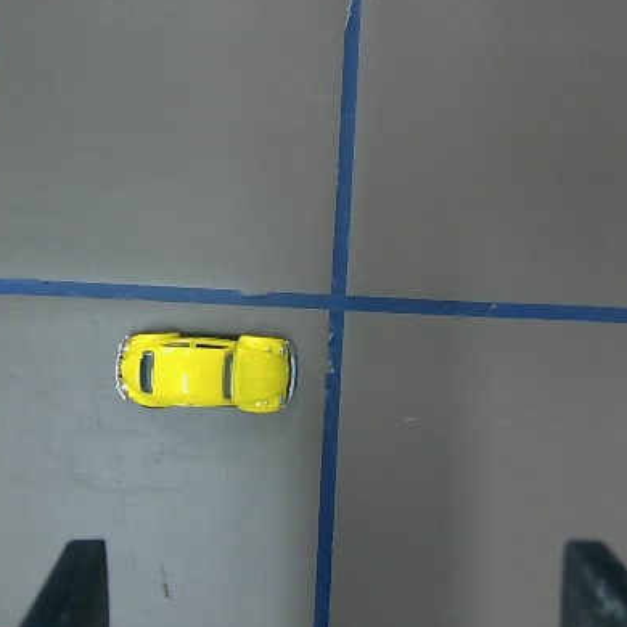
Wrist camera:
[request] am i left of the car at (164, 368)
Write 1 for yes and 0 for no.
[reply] 0
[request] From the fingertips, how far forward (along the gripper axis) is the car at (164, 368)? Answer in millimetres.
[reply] 301 millimetres
